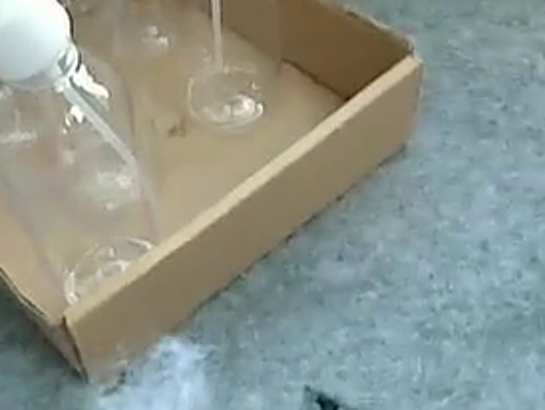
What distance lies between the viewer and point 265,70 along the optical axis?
345mm

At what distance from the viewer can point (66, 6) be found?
0.27m

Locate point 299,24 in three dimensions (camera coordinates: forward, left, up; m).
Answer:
(0.355, -0.010, 0.070)

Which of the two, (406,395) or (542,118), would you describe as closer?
(406,395)

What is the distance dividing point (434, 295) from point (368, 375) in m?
0.04

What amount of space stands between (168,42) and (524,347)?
0.18 meters

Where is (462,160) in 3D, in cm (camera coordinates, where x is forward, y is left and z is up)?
(31.7, -6.6, 1.5)

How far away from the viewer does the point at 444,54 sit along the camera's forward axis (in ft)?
1.14

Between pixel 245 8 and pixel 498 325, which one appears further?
pixel 245 8

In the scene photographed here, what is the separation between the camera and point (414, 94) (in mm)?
308

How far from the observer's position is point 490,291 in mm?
285

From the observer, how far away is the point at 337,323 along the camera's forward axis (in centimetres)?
28.2

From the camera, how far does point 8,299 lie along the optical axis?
0.30m

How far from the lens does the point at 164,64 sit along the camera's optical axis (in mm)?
354

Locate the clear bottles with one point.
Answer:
(70, 142)

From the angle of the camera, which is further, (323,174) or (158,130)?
(158,130)

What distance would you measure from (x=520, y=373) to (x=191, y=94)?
159 millimetres

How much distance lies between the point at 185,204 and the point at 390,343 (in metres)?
0.09
